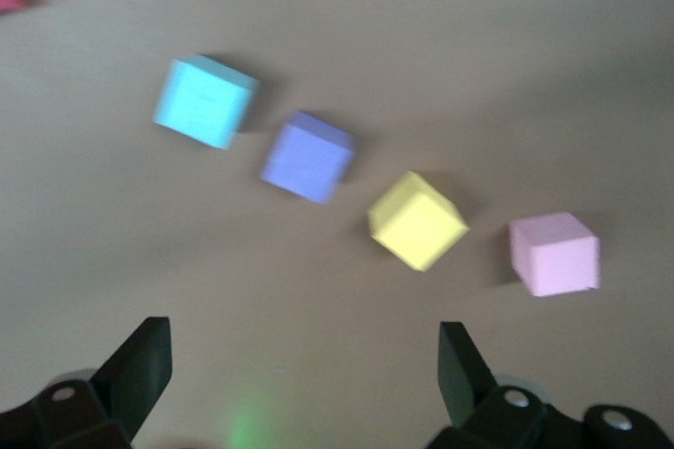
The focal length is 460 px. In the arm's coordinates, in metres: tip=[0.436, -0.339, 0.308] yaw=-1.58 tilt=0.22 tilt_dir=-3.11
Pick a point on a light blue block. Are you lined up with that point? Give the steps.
Light blue block: at (206, 96)
Going straight down, the gripper lands at: (319, 153)
Error right in the image ≈ -0.095 m
Error up in the image ≈ 0.053 m
Image right, in the arm's axes = (cos(yaw), sin(yaw)) = (cos(-1.58), sin(-1.58)) = (-0.009, -1.000)
Image up, in the arm's axes = (-sin(yaw), cos(yaw)) = (1.000, -0.009)
Move = error right * image right + error up * image up = -0.095 * (-0.009, -1.000) + 0.053 * (1.000, -0.009) = (0.054, 0.095) m
Target = tip + move = (0.436, -0.339) + (0.054, 0.095) = (0.490, -0.244) m
Distance to move = sqrt(0.054^2 + 0.095^2) = 0.109 m
Lined up (within 0.02 m)? 0.109 >= 0.02, so no
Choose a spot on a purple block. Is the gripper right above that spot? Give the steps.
Purple block: at (554, 248)
Going straight down, the gripper lands at: (319, 153)
Error right in the image ≈ 0.225 m
Error up in the image ≈ -0.100 m
Image right, in the arm's axes = (cos(yaw), sin(yaw)) = (cos(-1.58), sin(-1.58)) = (-0.009, -1.000)
Image up, in the arm's axes = (-sin(yaw), cos(yaw)) = (1.000, -0.009)
Move = error right * image right + error up * image up = 0.225 * (-0.009, -1.000) + (-0.100) * (1.000, -0.009) = (-0.102, -0.224) m
Target = tip + move = (0.436, -0.339) + (-0.102, -0.224) = (0.334, -0.563) m
Distance to move = sqrt((-0.102)^2 + (-0.224)^2) = 0.246 m
Lined up (within 0.02 m)? 0.246 >= 0.02, so no
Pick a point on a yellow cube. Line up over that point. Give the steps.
Yellow cube: at (415, 222)
Going straight down, the gripper lands at: (319, 153)
Error right in the image ≈ 0.089 m
Error up in the image ≈ -0.071 m
Image right, in the arm's axes = (cos(yaw), sin(yaw)) = (cos(-1.58), sin(-1.58)) = (-0.009, -1.000)
Image up, in the arm's axes = (-sin(yaw), cos(yaw)) = (1.000, -0.009)
Move = error right * image right + error up * image up = 0.089 * (-0.009, -1.000) + (-0.071) * (1.000, -0.009) = (-0.072, -0.088) m
Target = tip + move = (0.436, -0.339) + (-0.072, -0.088) = (0.364, -0.427) m
Distance to move = sqrt((-0.072)^2 + (-0.088)^2) = 0.114 m
Lined up already (within 0.02 m)? 0.114 >= 0.02, so no
